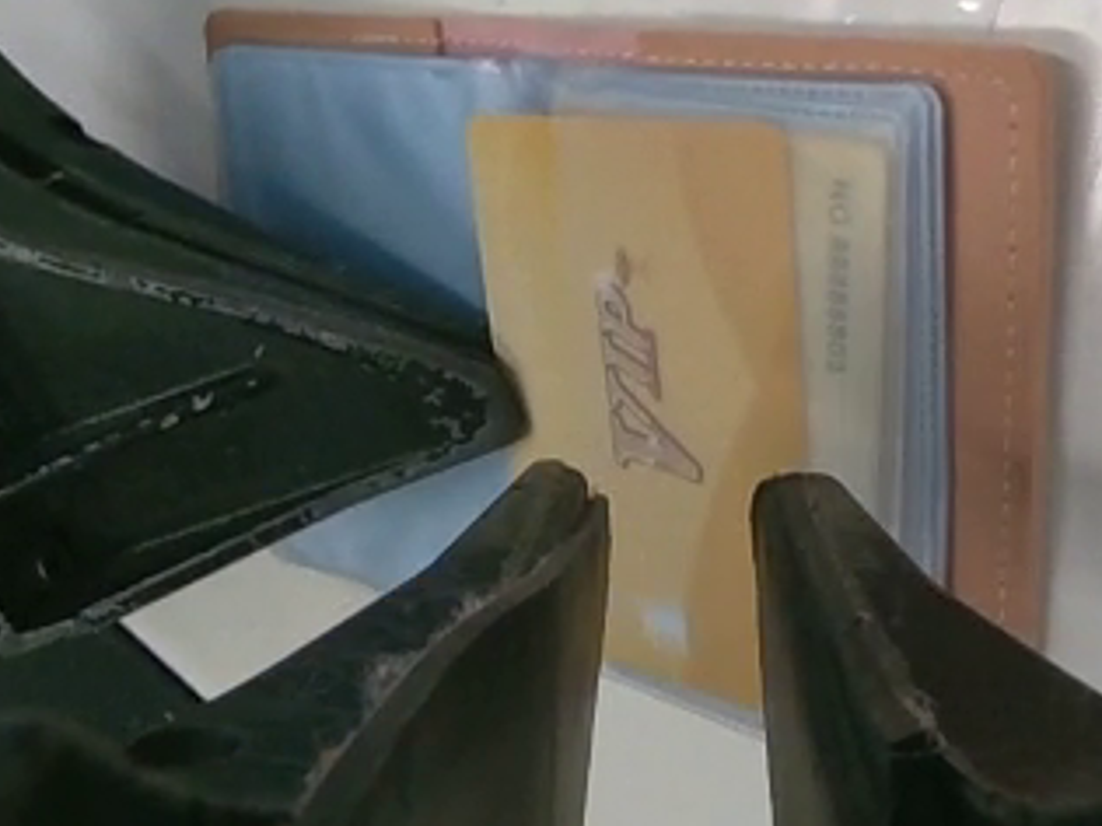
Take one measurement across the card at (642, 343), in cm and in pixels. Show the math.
True size ≈ 8.7 cm
Edges: (628, 121), (664, 680)
Apparent size = √((664 - 628)² + (680 - 121)²) = 560 px
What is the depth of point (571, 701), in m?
0.113
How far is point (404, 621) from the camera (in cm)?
9.4
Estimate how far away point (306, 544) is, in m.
0.265
